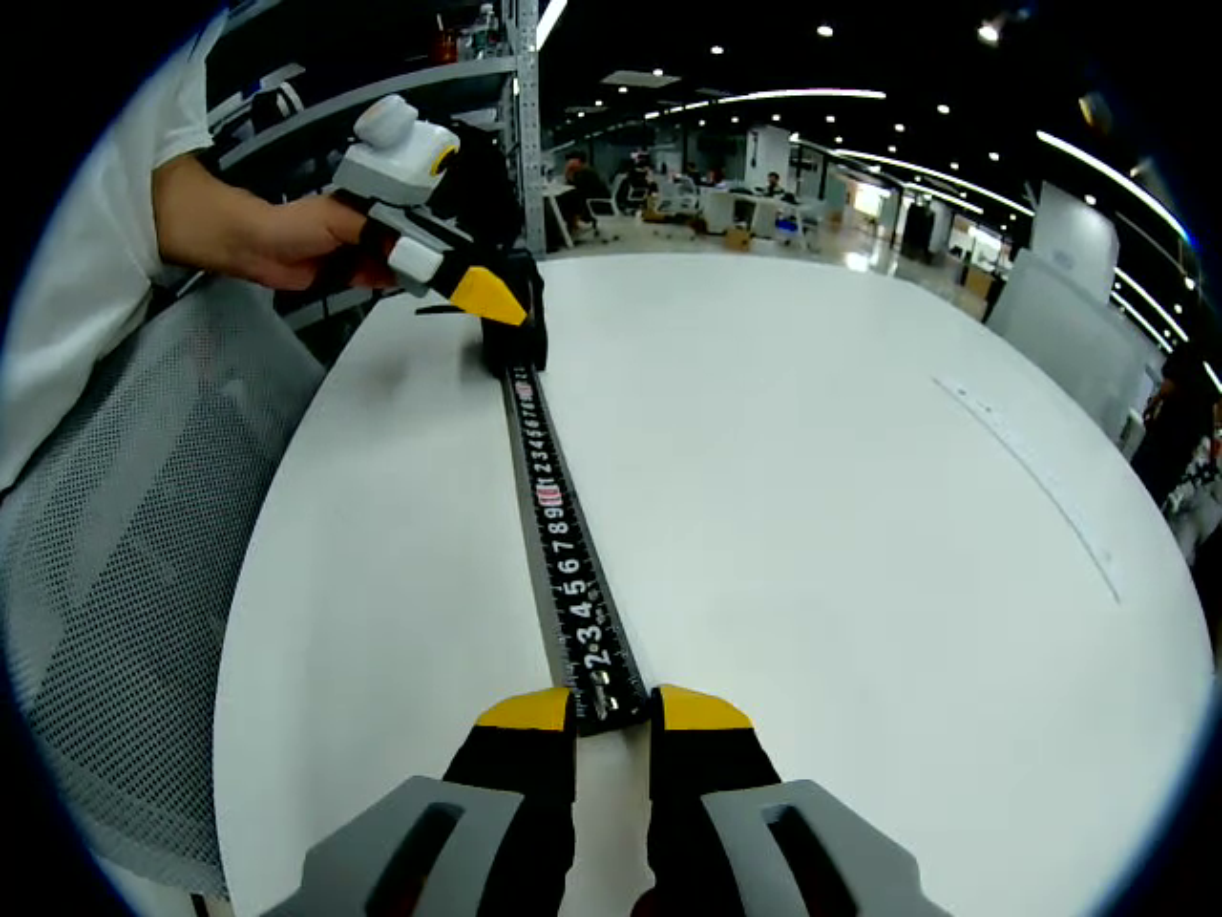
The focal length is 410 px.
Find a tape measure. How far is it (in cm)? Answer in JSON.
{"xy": [587, 644], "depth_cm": 13.0}
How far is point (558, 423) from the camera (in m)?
0.246
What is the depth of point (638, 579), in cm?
15.7
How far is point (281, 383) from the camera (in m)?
0.271
